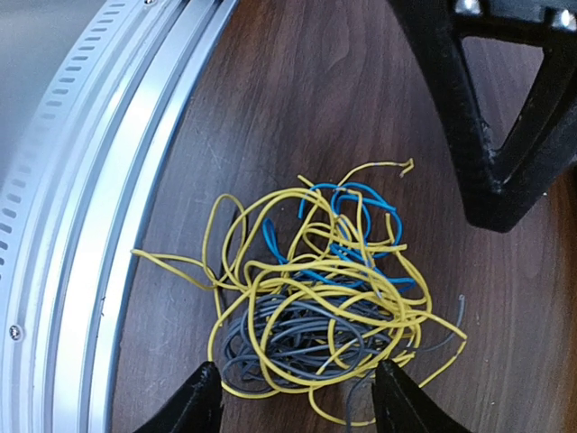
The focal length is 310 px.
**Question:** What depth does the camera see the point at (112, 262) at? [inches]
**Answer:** 6.1 inches

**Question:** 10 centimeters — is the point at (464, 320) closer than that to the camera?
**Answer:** No

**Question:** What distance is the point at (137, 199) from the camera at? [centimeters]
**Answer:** 16.4 centimeters

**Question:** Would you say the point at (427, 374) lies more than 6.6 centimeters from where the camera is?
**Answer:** Yes

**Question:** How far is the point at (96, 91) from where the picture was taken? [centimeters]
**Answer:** 17.6 centimeters

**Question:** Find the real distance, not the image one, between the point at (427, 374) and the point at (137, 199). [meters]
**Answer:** 0.203 meters

